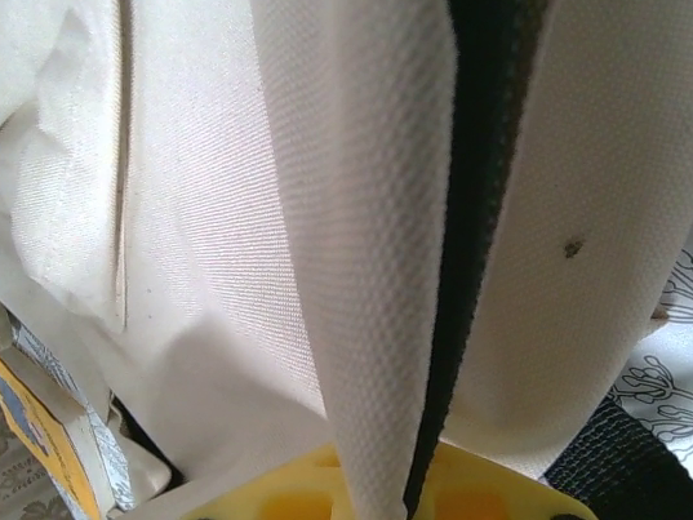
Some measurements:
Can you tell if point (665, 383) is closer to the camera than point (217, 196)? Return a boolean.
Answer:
True
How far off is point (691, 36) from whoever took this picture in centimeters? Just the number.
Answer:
7.8
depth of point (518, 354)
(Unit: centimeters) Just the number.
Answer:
10.7
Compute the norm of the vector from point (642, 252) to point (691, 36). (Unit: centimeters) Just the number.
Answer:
3.8
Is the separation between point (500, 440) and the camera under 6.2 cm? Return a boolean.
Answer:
False
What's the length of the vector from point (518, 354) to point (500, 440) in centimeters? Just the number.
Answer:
2.0
